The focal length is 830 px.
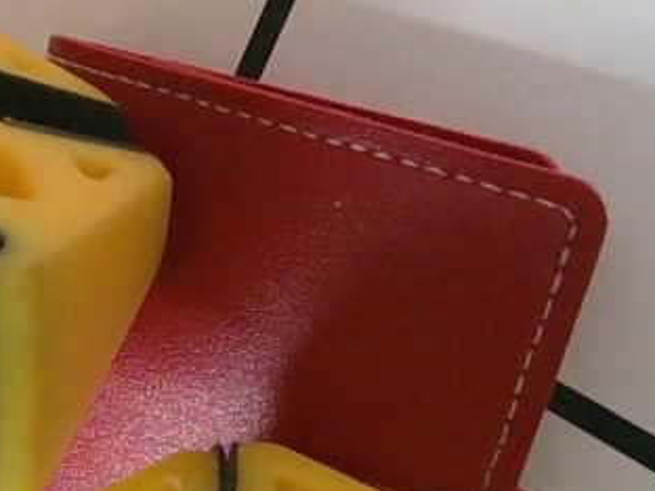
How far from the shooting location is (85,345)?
79 mm

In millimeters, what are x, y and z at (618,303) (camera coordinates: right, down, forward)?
(35, 7, 107)

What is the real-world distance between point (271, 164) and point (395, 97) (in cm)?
2.3

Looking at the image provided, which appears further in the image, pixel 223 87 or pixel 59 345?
pixel 223 87

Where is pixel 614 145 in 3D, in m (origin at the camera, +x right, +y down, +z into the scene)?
(0.034, -0.012, 0.105)

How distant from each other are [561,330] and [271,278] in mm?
33

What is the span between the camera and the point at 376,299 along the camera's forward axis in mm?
96

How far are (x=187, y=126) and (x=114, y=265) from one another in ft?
0.08

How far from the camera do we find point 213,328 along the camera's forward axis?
104mm

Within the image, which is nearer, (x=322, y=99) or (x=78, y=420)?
(x=78, y=420)

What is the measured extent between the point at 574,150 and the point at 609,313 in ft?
0.07

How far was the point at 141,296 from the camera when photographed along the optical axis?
9.7 centimetres

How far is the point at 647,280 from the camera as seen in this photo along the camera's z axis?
0.11 metres

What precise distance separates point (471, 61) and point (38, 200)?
6.1cm

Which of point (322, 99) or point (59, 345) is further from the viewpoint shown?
point (322, 99)

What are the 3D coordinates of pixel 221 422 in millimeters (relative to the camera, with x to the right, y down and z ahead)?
(-14, 22, 106)

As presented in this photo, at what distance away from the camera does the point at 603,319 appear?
108mm

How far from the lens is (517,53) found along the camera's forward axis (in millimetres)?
107

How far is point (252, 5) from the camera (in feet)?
0.38

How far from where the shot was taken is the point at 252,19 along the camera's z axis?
4.60 inches

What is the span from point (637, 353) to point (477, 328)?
26mm
